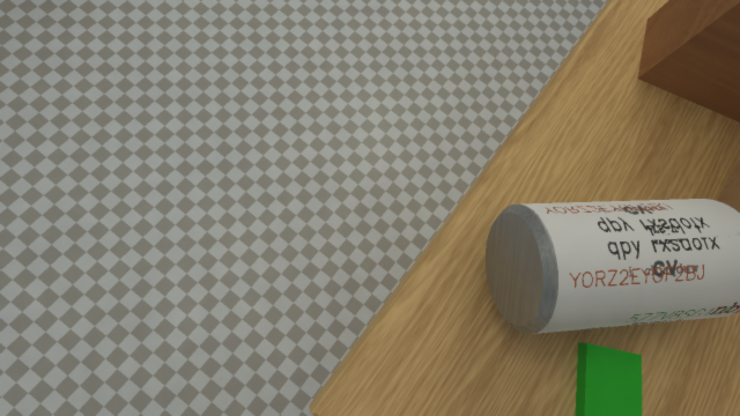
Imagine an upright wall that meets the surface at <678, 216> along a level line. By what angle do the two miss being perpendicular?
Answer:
32 deg
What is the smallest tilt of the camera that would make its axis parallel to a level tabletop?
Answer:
71 deg
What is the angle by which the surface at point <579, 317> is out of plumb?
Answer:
35 deg
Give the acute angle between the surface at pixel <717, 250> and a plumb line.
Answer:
88 deg
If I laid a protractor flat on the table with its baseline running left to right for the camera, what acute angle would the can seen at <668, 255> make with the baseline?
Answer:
5 deg
